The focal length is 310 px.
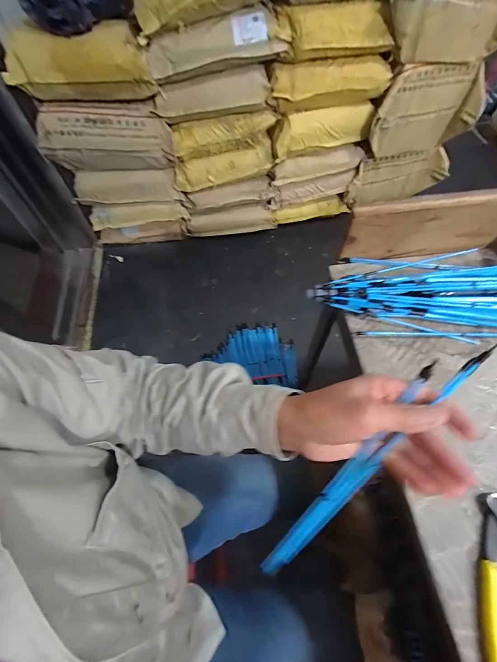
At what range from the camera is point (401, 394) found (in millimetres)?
243

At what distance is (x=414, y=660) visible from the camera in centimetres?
62.4

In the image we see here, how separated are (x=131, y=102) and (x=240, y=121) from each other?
37.8cm

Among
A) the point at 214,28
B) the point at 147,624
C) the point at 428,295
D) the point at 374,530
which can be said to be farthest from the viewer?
the point at 214,28

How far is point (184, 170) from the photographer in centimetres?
125.6

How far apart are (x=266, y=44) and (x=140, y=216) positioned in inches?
30.06

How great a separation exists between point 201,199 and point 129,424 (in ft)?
4.054

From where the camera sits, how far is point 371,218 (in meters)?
0.405

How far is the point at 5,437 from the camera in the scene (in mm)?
177

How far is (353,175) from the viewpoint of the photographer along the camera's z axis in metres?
1.374

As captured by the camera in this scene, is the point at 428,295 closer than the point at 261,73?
Yes

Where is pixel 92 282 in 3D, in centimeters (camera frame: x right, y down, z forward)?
(-69.3, -21.6, 137.2)

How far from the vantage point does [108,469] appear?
0.269m

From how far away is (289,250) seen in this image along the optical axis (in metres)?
1.482

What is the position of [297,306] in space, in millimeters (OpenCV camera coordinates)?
(204, -102, 1275)

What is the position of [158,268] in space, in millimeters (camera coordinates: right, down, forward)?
(-420, -290, 1434)

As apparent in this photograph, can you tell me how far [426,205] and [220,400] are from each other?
1.169 ft

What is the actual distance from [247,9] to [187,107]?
1.096 feet

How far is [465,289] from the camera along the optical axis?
407 mm

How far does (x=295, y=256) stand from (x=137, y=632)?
4.628 feet

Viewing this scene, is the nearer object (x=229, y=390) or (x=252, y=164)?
(x=229, y=390)

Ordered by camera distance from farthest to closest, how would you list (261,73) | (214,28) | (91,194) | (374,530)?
(91,194)
(261,73)
(214,28)
(374,530)

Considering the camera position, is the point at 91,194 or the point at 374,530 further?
the point at 91,194
